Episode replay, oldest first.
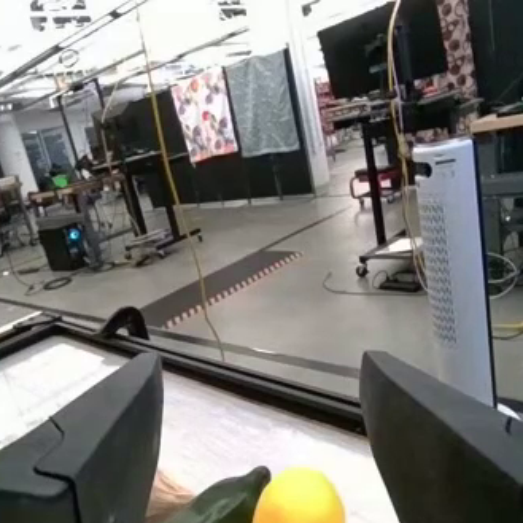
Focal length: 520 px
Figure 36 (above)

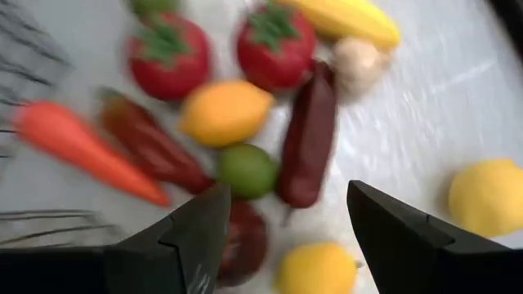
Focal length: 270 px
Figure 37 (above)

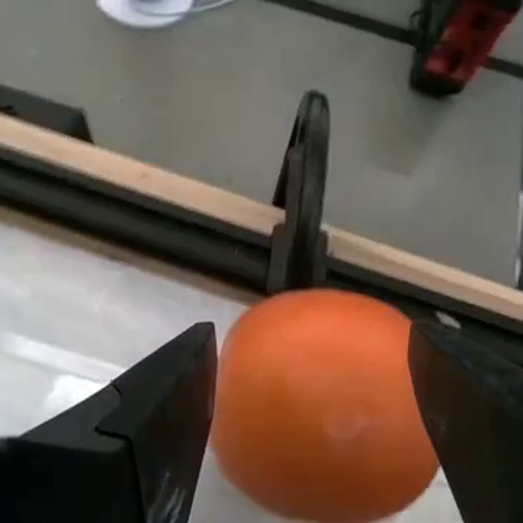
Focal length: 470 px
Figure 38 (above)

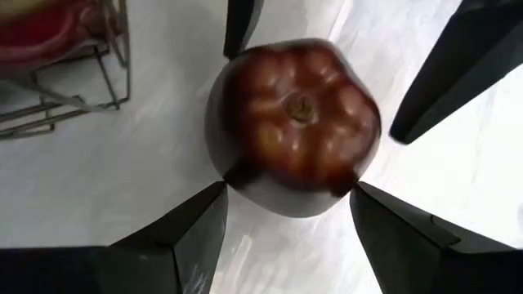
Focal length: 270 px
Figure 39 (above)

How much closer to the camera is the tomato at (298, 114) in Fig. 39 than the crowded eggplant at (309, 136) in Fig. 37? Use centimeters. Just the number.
13.5
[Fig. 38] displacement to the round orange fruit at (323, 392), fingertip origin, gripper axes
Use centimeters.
right 0.4, down 2.5 and forward 1.5
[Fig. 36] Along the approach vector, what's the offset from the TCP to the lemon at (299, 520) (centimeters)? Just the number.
11.4
